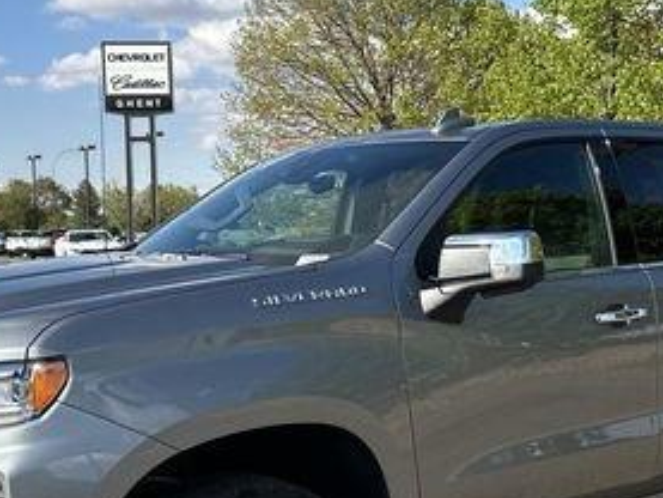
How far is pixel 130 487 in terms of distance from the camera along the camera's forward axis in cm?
290

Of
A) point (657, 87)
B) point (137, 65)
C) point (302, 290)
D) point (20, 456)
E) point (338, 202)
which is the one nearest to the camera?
point (20, 456)

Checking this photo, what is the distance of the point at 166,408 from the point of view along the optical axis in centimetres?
296

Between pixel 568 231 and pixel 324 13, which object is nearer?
pixel 568 231

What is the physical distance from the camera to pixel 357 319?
3.36m

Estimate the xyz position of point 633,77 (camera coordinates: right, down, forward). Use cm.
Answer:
(430, -243, 1625)

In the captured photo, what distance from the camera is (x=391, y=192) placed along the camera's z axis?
390cm

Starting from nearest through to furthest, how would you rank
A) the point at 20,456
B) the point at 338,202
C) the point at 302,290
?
1. the point at 20,456
2. the point at 302,290
3. the point at 338,202

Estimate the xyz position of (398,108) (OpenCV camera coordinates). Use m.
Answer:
(2.04, -4.22, 34.66)

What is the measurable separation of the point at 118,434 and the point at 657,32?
15183 mm

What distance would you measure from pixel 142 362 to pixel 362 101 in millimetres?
33954

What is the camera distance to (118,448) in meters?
2.87

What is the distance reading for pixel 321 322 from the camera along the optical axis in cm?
329

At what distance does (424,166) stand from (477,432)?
954 mm

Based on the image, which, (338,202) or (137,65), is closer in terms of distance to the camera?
(338,202)

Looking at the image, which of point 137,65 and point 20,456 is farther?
point 137,65

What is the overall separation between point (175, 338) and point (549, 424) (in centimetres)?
143

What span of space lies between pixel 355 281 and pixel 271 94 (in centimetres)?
3373

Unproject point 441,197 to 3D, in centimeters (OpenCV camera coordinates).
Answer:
(36, -17, 374)

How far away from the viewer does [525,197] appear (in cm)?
404

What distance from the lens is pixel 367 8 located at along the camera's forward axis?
35.9 meters

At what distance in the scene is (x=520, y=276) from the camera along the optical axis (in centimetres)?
345

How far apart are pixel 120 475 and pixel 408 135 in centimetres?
197
